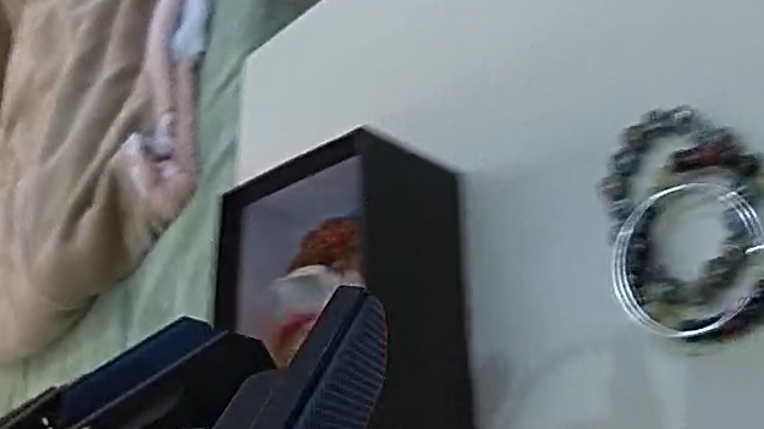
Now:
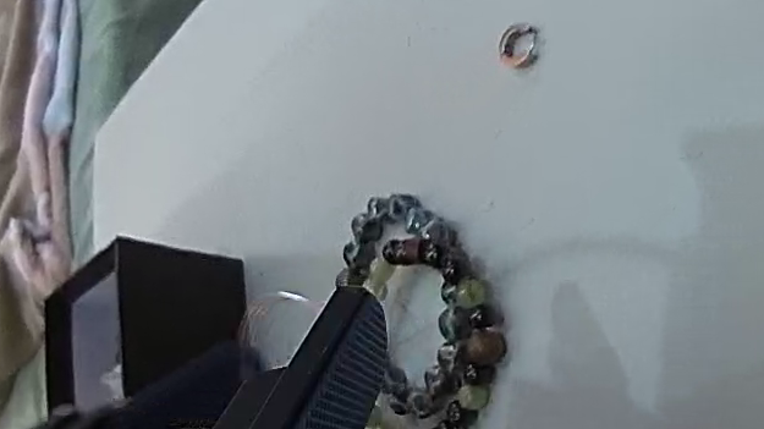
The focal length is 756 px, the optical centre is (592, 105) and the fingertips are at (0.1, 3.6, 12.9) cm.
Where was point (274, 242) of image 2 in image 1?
[517, 151]
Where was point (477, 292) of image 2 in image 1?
out of view
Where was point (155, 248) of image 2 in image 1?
[389, 146]
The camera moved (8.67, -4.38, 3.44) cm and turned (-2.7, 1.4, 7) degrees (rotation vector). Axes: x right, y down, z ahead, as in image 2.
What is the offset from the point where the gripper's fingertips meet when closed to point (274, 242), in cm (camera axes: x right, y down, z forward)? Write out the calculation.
In image 1: (517, 151)
Lens distortion: too large to triangulate
Estimated depth ≈ 27.4 cm
Right of the camera ≈ -12.4 cm
Down from the camera ≈ 5.4 cm
From the fingertips = (right, down, depth) - fingertips = (-12.4, 5.4, 27.4) - (0.1, 3.6, 12.9) = (-12.5, 1.8, 14.5) cm
Between the fingers? no
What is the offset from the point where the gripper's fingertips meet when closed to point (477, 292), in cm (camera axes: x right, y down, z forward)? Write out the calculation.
In image 1: out of view, so can't triangulate
Estimated depth ≈ 20.3 cm
Right of the camera ≈ -3.2 cm
Down from the camera ≈ 5.2 cm
From the fingertips = (right, down, depth) - fingertips = (-3.2, 5.2, 20.3) - (0.1, 3.6, 12.9) = (-3.3, 1.6, 7.4) cm
Between the fingers? no
